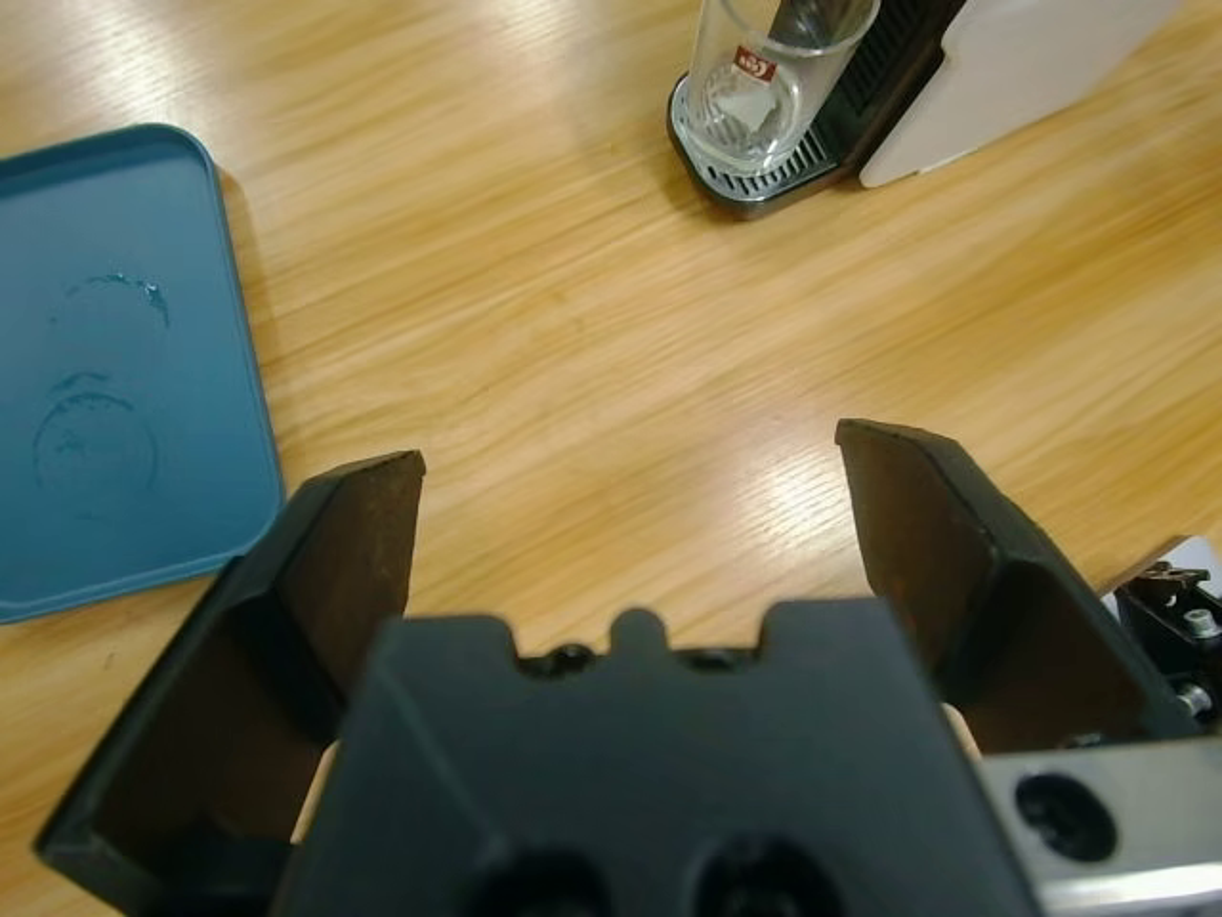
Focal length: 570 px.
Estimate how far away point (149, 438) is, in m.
0.281
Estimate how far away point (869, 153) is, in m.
0.305
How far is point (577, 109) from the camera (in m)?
0.325
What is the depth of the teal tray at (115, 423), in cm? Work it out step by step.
Actual span ≈ 23.8 cm
Edges: (141, 127), (141, 589)
Apparent span = 589 - 127 = 462 px
Distance from the camera = focal length · actual span / apparent span = 570 · 23.8 / 462 = 29.4 cm
